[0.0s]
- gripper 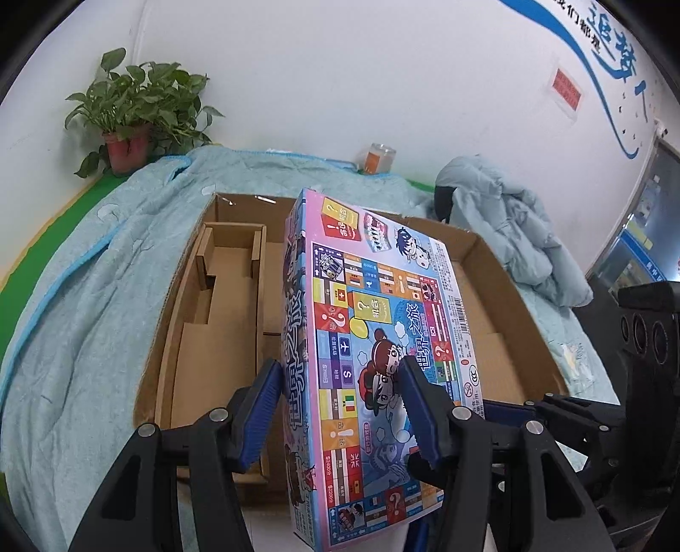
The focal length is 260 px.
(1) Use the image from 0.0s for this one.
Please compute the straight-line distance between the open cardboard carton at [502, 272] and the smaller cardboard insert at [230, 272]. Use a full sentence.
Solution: Going straight from the open cardboard carton at [502, 272] to the smaller cardboard insert at [230, 272] covers 455 mm.
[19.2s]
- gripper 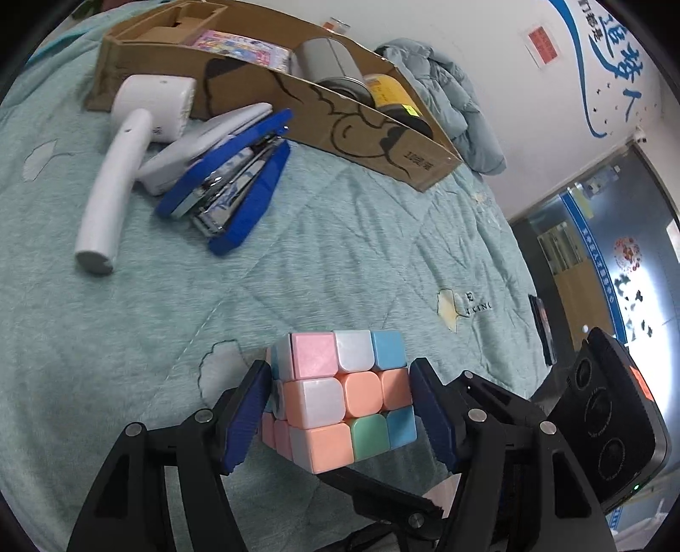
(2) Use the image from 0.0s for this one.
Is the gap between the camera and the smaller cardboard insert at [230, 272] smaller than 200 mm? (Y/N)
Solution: N.
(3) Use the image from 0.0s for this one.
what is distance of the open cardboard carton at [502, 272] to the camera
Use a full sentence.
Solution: The open cardboard carton at [502, 272] appears at a camera distance of 421 mm.
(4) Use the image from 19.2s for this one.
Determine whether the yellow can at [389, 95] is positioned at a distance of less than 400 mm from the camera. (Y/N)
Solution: Y.
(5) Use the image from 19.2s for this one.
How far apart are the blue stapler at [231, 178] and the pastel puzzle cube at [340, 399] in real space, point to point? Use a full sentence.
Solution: Taking depth into account, the blue stapler at [231, 178] and the pastel puzzle cube at [340, 399] are 152 mm apart.
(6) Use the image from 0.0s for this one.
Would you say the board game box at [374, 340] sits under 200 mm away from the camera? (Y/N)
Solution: Y.
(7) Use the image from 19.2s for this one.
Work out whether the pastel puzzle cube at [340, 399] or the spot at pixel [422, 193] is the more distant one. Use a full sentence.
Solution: When the pastel puzzle cube at [340, 399] and the spot at pixel [422, 193] are compared by camera distance, the farther is the spot at pixel [422, 193].
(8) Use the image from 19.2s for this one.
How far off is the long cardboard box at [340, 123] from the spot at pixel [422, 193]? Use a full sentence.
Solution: The distance of the spot at pixel [422, 193] from the long cardboard box at [340, 123] is about 183 mm.
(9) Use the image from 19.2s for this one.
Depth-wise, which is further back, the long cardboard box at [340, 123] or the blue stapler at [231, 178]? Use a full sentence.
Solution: Ranking the long cardboard box at [340, 123] and the blue stapler at [231, 178] by depth, the farther comes out as the long cardboard box.
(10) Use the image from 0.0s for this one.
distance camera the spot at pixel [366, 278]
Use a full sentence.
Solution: The z-distance from the camera to the spot at pixel [366, 278] is 133 mm.
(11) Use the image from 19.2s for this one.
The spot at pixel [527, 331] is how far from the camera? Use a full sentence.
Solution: The distance from the camera to the spot at pixel [527, 331] is 419 mm.
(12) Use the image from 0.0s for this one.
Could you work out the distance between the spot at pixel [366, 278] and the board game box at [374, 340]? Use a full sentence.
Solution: The actual distance between the spot at pixel [366, 278] and the board game box at [374, 340] is close to 32 mm.
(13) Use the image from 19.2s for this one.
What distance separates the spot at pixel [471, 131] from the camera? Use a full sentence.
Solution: Measured from the camera, the spot at pixel [471, 131] is 600 mm away.
